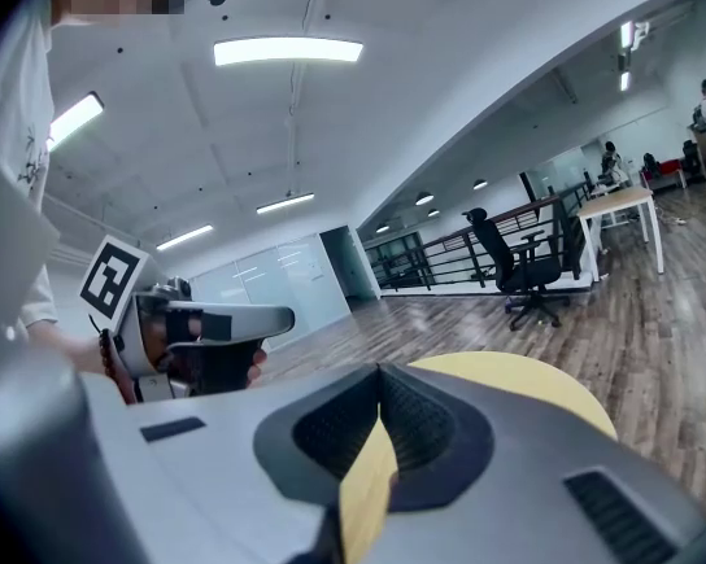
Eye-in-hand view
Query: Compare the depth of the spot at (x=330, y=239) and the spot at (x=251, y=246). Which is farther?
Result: spot at (x=330, y=239)
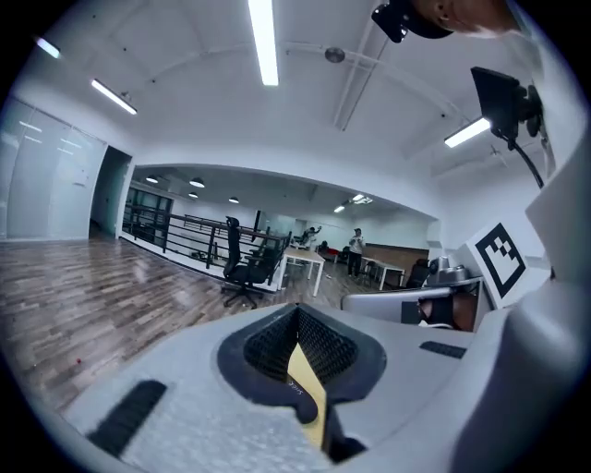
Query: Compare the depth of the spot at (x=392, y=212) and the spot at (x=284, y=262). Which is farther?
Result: spot at (x=392, y=212)
